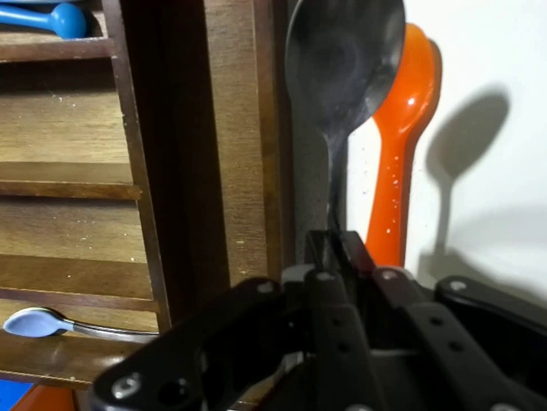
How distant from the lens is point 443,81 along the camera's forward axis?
22.3cm

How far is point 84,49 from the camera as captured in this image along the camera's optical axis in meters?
0.20

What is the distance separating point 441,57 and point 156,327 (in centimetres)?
24.3

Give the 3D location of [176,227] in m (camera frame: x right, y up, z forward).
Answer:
(-0.060, -0.013, 0.254)

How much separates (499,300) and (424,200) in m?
0.14

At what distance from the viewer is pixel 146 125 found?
214 millimetres

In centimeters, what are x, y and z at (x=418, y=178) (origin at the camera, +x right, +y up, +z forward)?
(8.3, 1.6, 24.3)

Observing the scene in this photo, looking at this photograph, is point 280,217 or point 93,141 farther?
point 93,141

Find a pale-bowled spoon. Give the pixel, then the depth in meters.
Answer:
(35, 323), 0.313 meters

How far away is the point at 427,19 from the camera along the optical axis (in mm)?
214

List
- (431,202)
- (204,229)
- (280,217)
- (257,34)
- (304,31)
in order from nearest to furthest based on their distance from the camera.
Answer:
(304,31) < (257,34) < (280,217) < (431,202) < (204,229)

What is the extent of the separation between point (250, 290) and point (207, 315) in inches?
0.63

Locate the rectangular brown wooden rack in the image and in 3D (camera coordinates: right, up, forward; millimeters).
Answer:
[92,182], at (-99, 12, 226)

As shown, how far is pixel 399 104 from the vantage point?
22.0 cm

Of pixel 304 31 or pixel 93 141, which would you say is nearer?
pixel 304 31

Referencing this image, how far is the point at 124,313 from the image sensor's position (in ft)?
0.96

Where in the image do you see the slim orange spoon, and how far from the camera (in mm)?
(391,172), 232 mm

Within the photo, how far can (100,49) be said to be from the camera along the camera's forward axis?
19.5cm

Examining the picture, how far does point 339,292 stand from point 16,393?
0.33m

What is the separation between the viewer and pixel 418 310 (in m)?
0.10

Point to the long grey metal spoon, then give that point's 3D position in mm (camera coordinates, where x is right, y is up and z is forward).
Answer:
(344, 80), at (27, 47, 159)
